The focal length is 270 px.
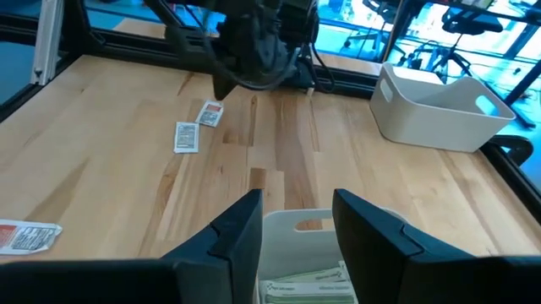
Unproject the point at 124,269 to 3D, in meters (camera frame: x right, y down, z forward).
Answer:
(-0.019, 0.015, 0.035)

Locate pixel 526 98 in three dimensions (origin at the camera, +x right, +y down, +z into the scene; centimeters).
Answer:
(270.5, -58.9, 294.0)

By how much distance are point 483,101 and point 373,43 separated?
272.9 cm

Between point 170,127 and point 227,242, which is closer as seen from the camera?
point 227,242

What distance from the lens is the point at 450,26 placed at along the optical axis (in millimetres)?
2715

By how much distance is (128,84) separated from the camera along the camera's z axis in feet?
1.46

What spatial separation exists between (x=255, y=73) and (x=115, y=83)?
0.26 m

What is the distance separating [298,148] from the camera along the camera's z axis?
1.335 ft

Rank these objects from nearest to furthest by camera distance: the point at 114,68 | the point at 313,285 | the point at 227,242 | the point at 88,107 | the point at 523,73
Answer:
1. the point at 227,242
2. the point at 313,285
3. the point at 88,107
4. the point at 114,68
5. the point at 523,73

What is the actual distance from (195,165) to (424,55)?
10.373 feet

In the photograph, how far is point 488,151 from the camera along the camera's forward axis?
47.5 cm

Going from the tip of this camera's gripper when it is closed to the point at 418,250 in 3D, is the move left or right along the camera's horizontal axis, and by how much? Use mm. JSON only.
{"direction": "right", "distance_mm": 21}

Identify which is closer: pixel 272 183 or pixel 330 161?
pixel 272 183

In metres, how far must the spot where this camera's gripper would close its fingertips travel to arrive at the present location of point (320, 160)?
0.29

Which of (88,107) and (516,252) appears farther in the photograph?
(88,107)

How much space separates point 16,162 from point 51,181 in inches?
2.03

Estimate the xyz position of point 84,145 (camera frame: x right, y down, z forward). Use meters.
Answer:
(-0.239, -0.009, 0.338)

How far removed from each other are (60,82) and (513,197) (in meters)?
0.71

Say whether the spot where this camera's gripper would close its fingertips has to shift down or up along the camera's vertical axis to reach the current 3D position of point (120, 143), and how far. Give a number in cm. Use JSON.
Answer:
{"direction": "up", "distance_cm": 3.0}

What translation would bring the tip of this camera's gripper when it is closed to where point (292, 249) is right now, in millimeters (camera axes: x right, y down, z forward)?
(4, 73, 150)

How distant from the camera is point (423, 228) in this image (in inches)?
13.40

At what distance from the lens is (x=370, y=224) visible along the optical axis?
0.07 metres

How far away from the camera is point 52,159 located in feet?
1.03

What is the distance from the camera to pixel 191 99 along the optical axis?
445 millimetres

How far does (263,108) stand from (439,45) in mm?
3115

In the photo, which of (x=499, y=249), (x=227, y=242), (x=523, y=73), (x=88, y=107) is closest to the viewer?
(x=227, y=242)

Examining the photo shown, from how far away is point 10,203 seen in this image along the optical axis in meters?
0.27
